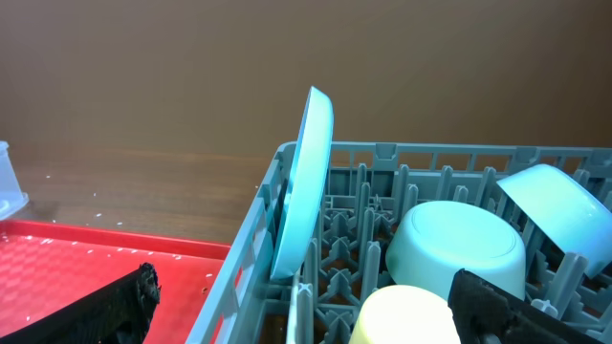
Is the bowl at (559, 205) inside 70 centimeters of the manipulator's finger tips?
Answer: Yes.
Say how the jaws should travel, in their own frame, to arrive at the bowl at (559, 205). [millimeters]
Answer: Go 228 millimeters right, 71 millimeters down and 166 millimeters forward.
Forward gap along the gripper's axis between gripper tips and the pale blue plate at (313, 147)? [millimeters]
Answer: Close to 114 millimeters.
